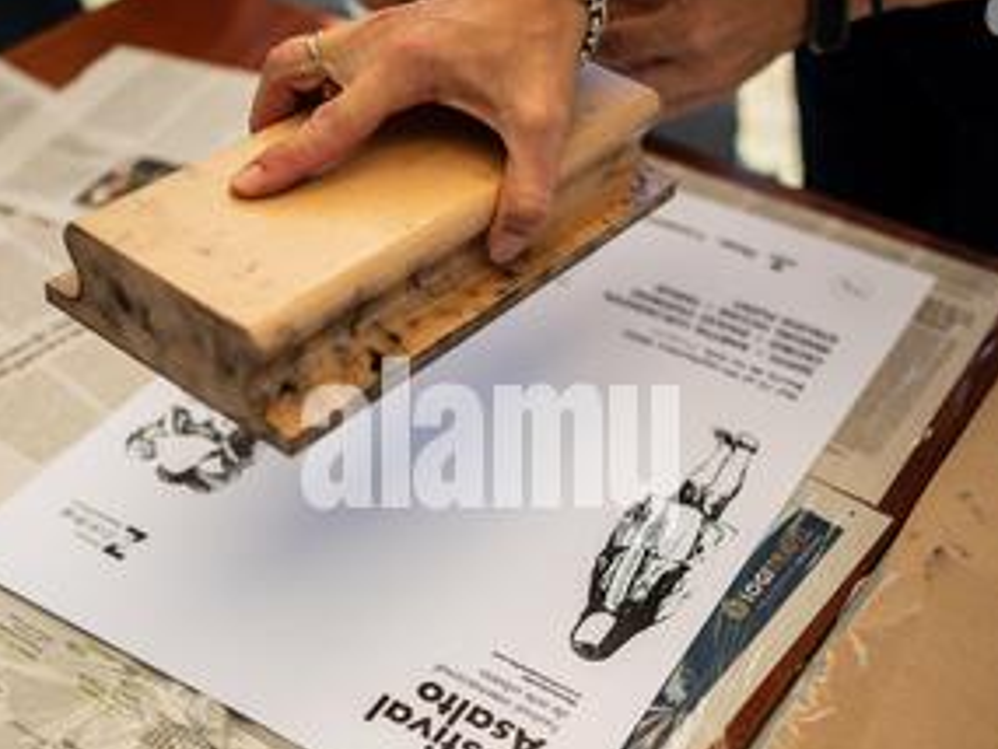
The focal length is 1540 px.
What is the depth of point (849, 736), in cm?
54.9
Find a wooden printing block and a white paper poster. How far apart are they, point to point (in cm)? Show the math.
Wooden printing block: pixel (341, 257), depth ~ 52.6 cm
White paper poster: pixel (470, 547), depth ~ 63.0 cm
Gap across the image ~ 11.1 cm
Depth gap = 63.0 - 52.6 = 10.4 cm
Total distance = sqrt(gap across the image**2 + depth gap**2) = sqrt(11.1**2 + 10.4**2) = 15.2 cm
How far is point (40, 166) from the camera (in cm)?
80.0
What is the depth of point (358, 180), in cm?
55.5
